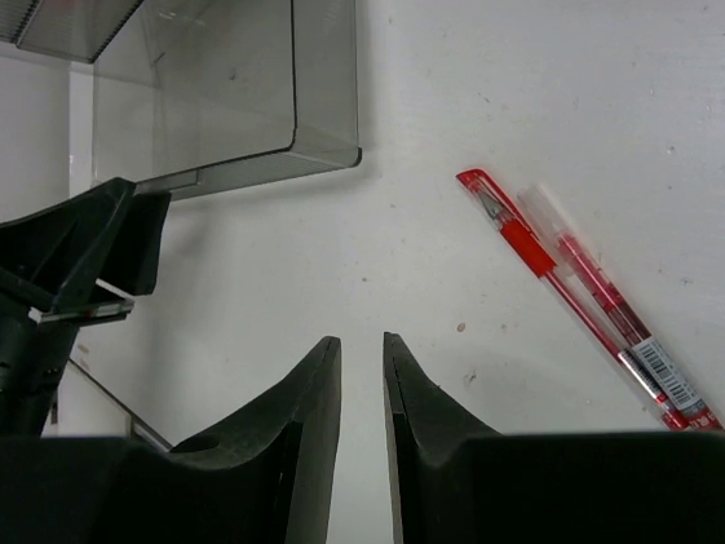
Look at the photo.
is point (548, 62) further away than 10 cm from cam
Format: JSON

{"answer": true}

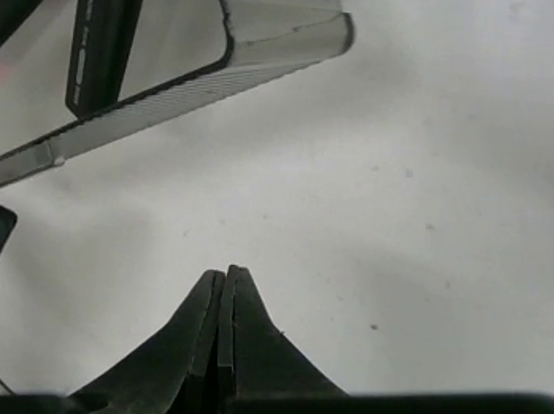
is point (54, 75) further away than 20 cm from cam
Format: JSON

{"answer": true}

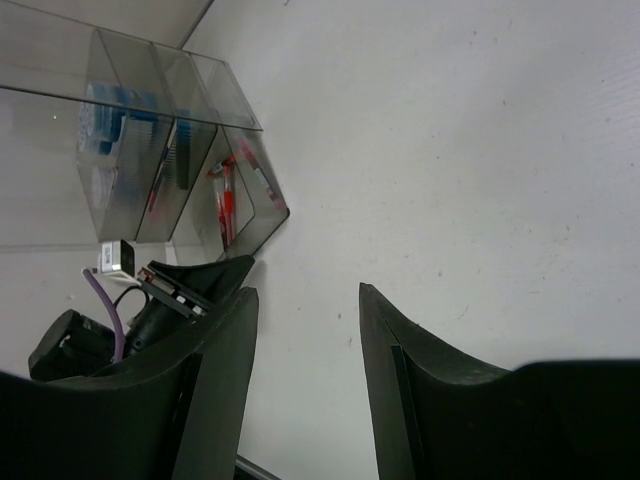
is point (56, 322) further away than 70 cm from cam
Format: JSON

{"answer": false}

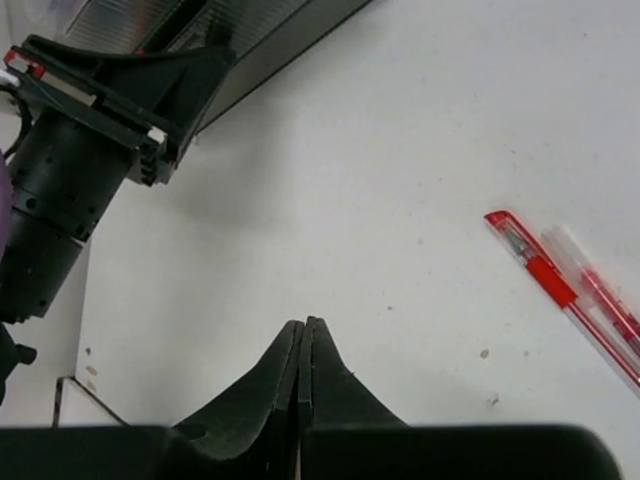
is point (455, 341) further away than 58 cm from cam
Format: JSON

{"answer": false}

